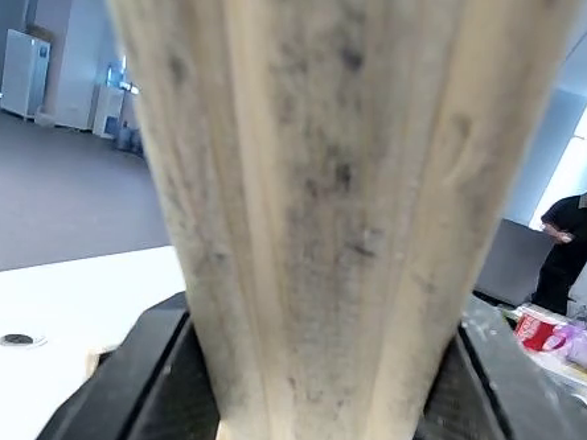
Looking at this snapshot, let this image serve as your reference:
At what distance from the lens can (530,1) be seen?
0.129 feet

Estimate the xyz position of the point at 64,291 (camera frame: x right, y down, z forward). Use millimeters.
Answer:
(-298, 96, 549)

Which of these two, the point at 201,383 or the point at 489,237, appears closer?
the point at 489,237

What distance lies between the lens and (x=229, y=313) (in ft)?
0.20

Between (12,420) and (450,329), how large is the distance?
1.297ft

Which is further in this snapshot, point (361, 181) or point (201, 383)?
point (201, 383)

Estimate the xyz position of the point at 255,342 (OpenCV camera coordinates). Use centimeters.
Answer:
(-0.6, 2.0, 6.4)

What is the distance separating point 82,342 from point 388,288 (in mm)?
487

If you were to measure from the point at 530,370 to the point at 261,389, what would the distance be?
4.5 cm

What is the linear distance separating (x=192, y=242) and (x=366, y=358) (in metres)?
0.03

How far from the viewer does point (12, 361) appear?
1.302 feet

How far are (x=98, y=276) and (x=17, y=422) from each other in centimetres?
30.3

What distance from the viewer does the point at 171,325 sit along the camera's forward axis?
7.0 cm

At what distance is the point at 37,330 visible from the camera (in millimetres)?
452

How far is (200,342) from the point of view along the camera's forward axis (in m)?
0.07

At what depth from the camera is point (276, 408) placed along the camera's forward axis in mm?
71

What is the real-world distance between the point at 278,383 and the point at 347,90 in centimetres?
4.9

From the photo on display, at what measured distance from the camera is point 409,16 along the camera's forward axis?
4.1 cm

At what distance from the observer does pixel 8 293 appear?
505 mm

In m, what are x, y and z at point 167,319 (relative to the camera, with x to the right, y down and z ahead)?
(-0.022, 0.018, 0.072)
